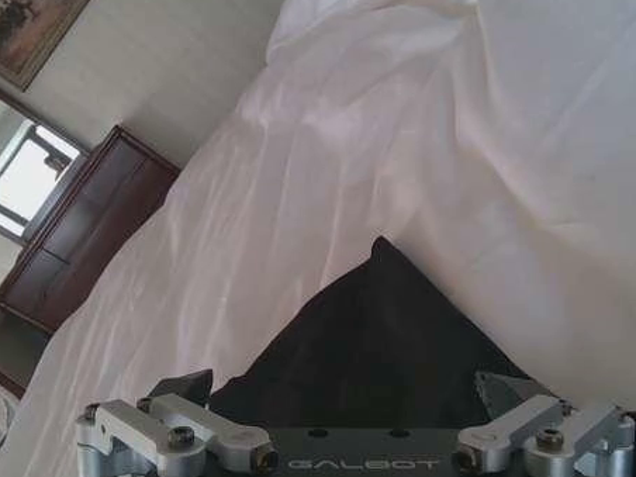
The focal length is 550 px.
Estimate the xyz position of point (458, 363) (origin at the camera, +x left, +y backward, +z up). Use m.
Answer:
(-0.066, -0.257, -0.059)

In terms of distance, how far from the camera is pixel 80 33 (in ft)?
10.30

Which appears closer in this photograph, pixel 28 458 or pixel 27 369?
pixel 28 458

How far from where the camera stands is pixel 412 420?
260 mm

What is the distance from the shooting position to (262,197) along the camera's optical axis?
66.1cm

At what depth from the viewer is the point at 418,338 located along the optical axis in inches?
11.41

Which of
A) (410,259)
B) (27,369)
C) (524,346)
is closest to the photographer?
(524,346)

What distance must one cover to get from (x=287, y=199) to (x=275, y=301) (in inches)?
6.24

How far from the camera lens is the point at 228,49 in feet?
11.10

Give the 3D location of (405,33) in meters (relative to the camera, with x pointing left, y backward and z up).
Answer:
(-0.096, -0.606, 0.224)

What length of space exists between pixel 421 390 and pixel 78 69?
3.40 meters

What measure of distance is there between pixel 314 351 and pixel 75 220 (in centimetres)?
283.0

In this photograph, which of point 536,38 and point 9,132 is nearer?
point 536,38

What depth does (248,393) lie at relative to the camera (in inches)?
15.62

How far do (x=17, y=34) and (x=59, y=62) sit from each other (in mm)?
246

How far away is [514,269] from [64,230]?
297.4 cm

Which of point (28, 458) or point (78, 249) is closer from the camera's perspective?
point (28, 458)

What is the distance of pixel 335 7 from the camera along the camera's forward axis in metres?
1.06

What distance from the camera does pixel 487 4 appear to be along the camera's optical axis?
0.44 m

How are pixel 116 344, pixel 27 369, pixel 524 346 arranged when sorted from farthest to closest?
pixel 27 369
pixel 116 344
pixel 524 346

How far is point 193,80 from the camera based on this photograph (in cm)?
336.3

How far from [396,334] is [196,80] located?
3316 millimetres

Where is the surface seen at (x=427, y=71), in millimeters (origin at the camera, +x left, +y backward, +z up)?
(-98, -499, 150)
